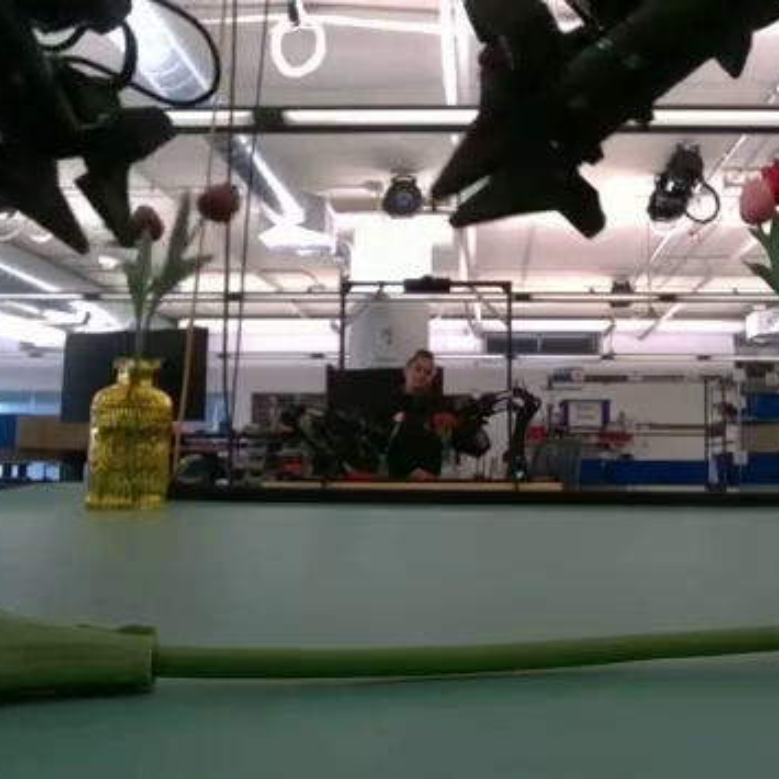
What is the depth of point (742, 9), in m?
0.461
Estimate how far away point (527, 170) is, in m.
0.481
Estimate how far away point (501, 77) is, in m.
0.424
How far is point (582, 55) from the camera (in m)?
0.438
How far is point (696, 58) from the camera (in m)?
0.449
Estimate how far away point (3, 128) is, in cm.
52.3
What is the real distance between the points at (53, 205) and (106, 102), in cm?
9.5
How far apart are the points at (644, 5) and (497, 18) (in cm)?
11.6
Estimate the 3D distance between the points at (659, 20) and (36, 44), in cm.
43.6
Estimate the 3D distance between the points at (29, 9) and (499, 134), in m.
0.378
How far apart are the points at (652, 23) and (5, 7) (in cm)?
43.7
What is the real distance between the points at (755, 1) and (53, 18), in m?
0.500
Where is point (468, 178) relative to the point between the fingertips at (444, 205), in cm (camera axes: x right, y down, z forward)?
1.6, -1.0, -2.3
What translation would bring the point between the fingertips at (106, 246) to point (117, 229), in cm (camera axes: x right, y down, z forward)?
2.4, -0.8, -2.8
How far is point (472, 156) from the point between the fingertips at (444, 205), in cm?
4.0
